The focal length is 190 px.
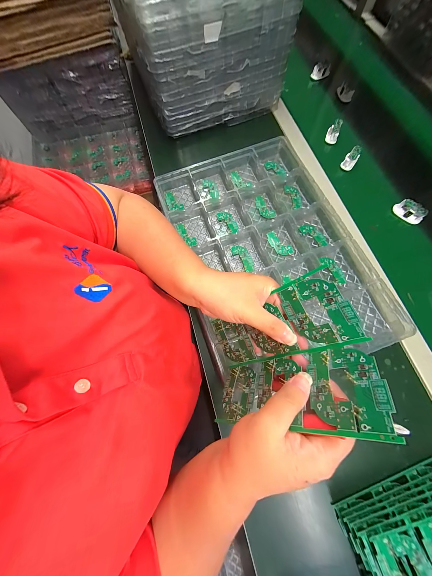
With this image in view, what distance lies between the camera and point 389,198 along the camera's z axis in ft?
1.39

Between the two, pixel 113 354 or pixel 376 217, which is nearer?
pixel 113 354

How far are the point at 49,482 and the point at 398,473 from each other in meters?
0.44

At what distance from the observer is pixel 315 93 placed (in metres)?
0.76

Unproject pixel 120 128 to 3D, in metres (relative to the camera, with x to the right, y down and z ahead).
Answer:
(-0.397, -0.666, 0.782)

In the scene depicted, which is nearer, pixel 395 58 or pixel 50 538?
pixel 50 538

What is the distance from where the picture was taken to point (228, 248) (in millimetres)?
382

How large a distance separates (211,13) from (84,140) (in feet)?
2.40

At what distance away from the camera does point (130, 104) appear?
76.6cm

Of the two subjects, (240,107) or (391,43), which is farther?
(391,43)

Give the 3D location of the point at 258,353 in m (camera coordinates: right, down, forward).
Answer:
(0.052, 0.081, 0.233)

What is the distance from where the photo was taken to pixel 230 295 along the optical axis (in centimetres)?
19.0

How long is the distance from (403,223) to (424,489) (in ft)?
1.56

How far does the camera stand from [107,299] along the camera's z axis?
0.19 m

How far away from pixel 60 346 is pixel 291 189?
1.544ft

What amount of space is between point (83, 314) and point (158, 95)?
492 mm

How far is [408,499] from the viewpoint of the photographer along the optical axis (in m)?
0.25

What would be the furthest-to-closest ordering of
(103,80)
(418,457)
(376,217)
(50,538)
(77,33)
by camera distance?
(103,80)
(77,33)
(376,217)
(418,457)
(50,538)

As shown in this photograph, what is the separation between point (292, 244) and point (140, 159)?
2.380ft

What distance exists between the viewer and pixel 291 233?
1.253 ft

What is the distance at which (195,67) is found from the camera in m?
0.38

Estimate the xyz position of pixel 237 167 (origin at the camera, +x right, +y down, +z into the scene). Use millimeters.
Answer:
(49, -280, 435)

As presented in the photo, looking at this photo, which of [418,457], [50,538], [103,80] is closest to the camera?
[50,538]
